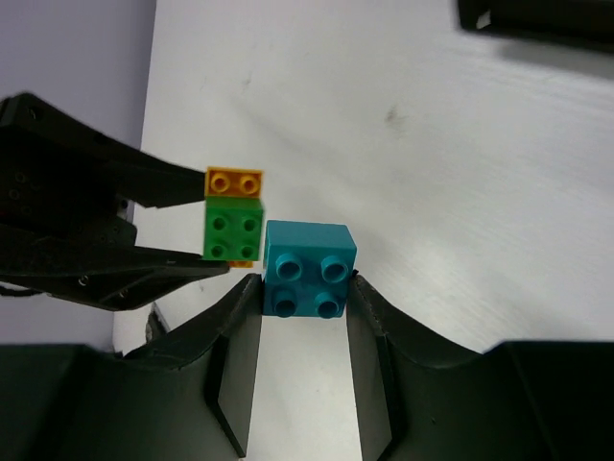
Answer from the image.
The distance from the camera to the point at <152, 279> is 22 cm.
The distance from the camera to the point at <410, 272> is 26 cm.
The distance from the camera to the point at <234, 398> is 9 cm.
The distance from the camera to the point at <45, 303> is 75 cm.
